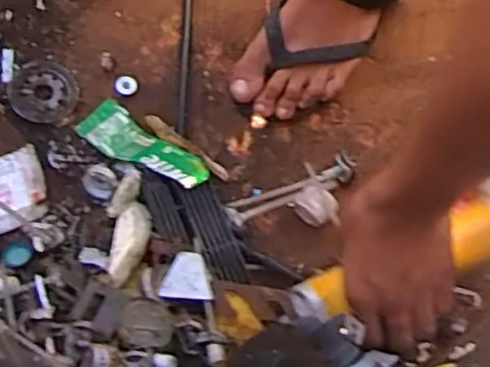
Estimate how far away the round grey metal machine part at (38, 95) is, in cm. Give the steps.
Edges: (5, 91), (80, 91)
Real span ≈ 7.2 cm
Apparent span = 80 - 5 = 75 px
Focal length ≈ 660 px
Distance = focal length · real span / apparent span = 660 · 7.2 / 75 = 63.4 cm
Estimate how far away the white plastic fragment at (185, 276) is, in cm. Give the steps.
Edges: (157, 293), (213, 293)
Real span ≈ 4.5 cm
Apparent span = 213 - 157 = 56 px
Distance = focal length · real span / apparent span = 660 · 4.5 / 56 = 53.0 cm
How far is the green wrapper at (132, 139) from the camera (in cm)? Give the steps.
Edges: (89, 113), (195, 186)
Real span ≈ 11.9 cm
Apparent span = √((195 - 89)² + (186 - 113)²) = 129 px
Distance = focal length · real span / apparent span = 660 · 11.9 / 129 = 60.9 cm
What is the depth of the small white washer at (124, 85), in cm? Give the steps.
Edges: (113, 85), (138, 85)
Real span ≈ 2.4 cm
Apparent span = 138 - 113 = 25 px
Distance = focal length · real span / apparent span = 660 · 2.4 / 25 = 63.4 cm
